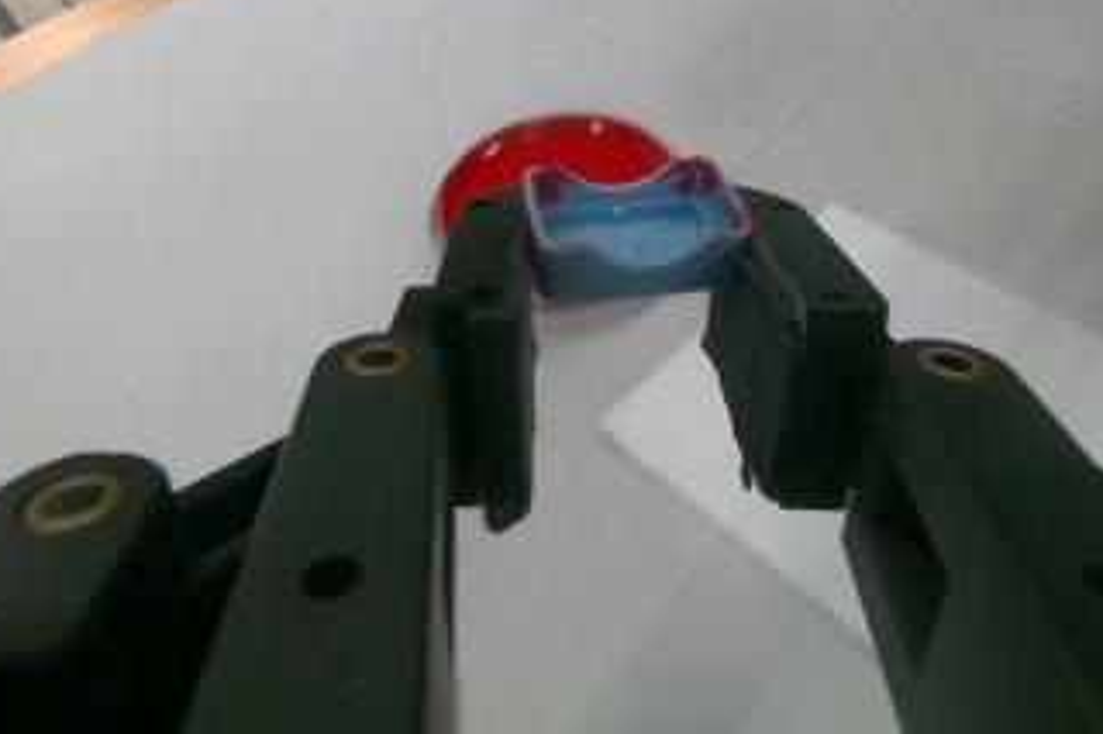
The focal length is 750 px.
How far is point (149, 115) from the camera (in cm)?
30.5
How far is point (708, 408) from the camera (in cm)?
19.2
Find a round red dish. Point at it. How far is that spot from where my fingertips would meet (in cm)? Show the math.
Where the fingertips would meet: at (605, 288), depth: about 10.8 cm
Round red dish: at (594, 143), depth: about 24.4 cm
Ahead = object depth - fingertip depth = 24.4 - 10.8 = 13.6 cm
Right of the fingertips: about 0.3 cm
Down from the fingertips: about -5.3 cm
Distance = sqrt(ahead^2 + right^2 + down^2) = sqrt(13.6^2 + 0.3^2 + (-5.3)^2) = 14.6 cm
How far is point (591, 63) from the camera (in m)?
0.295
